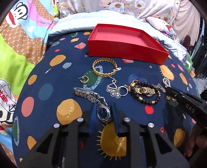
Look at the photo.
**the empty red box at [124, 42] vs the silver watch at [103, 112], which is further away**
It's the empty red box.

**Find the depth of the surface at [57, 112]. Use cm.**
Somewhere near 11.4 cm.

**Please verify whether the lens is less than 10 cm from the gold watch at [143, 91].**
nope

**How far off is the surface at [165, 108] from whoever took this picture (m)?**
It's 0.127 m away.

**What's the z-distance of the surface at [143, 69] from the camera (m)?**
Its depth is about 0.189 m.

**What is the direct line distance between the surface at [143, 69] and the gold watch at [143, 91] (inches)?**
It's about 3.1 in.

